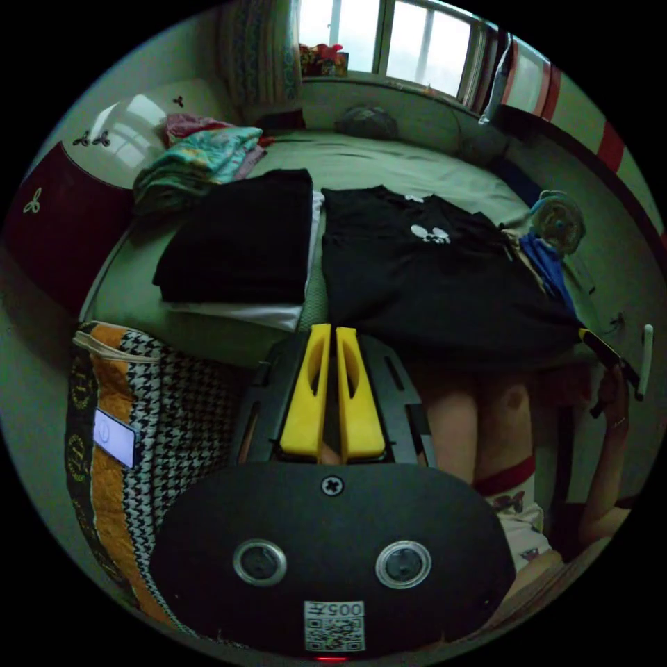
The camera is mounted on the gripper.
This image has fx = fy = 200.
- How far away does the spot at pixel (206, 381) sit from the point where this was shot? No need to be exact. Reply in plain English.
- The spot at pixel (206, 381) sits 50 centimetres from the camera.
- I want to know how far the spot at pixel (217, 401) is from the camera. No need to be exact. Reply in plain English.
- The spot at pixel (217, 401) sits 54 centimetres from the camera.
- Which of the spot at pixel (311, 305) and the spot at pixel (401, 174) is the camera farther from? Reply in plain English.
- Between the spot at pixel (311, 305) and the spot at pixel (401, 174), the more distant from the lens is the spot at pixel (401, 174).
- When you look at this picture and think about how far things are from the camera, which would you say is nearer, the spot at pixel (322, 203) or the spot at pixel (210, 351)? Reply in plain English.
- Weighing the spot at pixel (322, 203) against the spot at pixel (210, 351) for camera distance, the nearer is the spot at pixel (210, 351).
- The spot at pixel (242, 317) is how far from the camera? No need to be exact. Reply in plain English.
- The z-distance from the camera to the spot at pixel (242, 317) is 37 centimetres.
